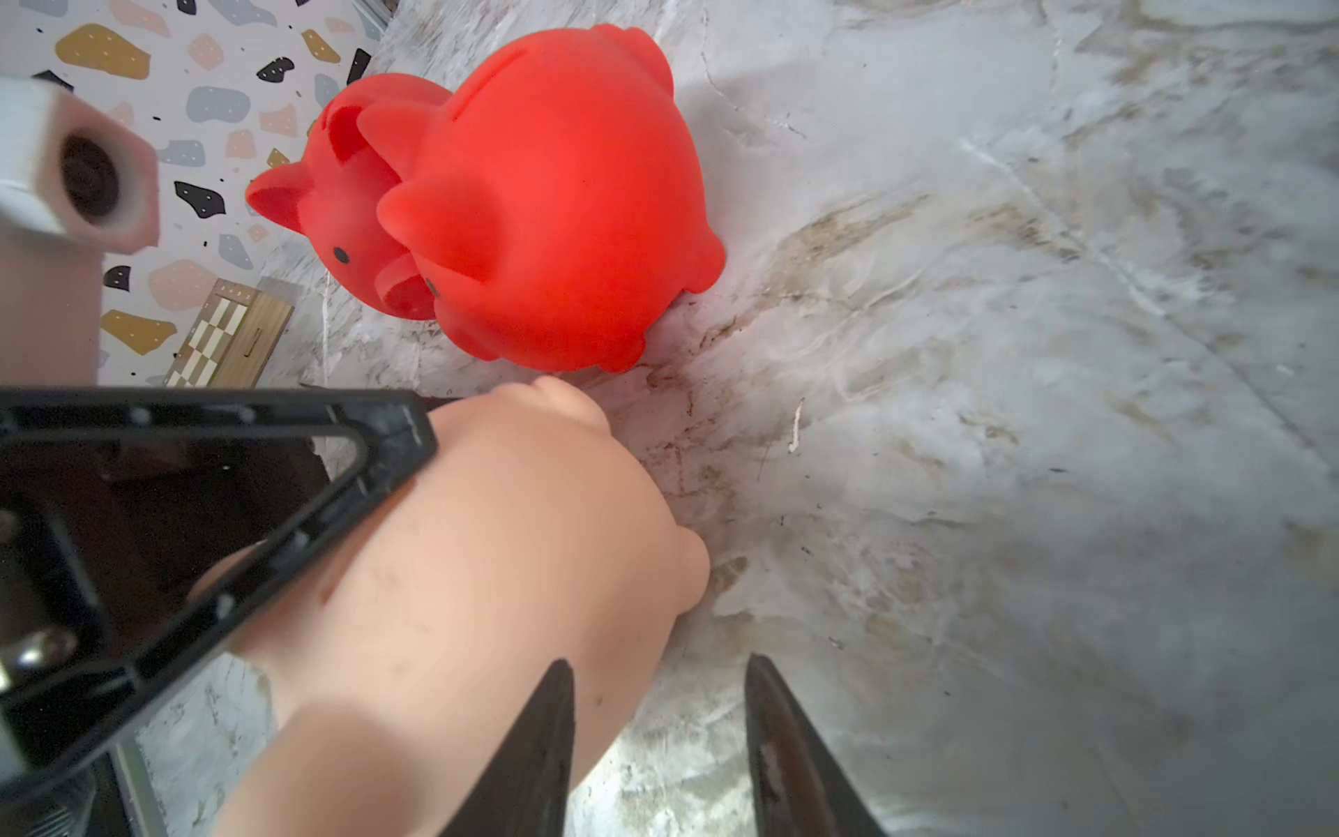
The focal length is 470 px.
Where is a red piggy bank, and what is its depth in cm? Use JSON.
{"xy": [546, 210], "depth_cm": 14.6}
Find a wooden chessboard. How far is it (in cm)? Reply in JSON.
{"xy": [234, 333], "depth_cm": 40.3}
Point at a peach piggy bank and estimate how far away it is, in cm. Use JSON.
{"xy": [527, 559], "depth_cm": 11.3}
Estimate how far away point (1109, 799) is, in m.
0.108
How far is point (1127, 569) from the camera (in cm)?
11.8
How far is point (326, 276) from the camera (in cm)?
42.1
